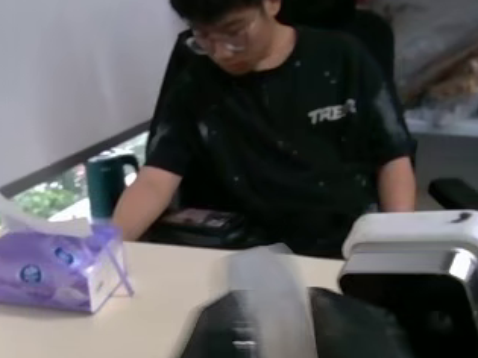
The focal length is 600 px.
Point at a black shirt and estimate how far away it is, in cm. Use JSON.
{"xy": [296, 137], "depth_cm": 110.5}
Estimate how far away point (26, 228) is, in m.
0.596
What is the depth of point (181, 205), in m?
1.165
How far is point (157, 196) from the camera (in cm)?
110.5
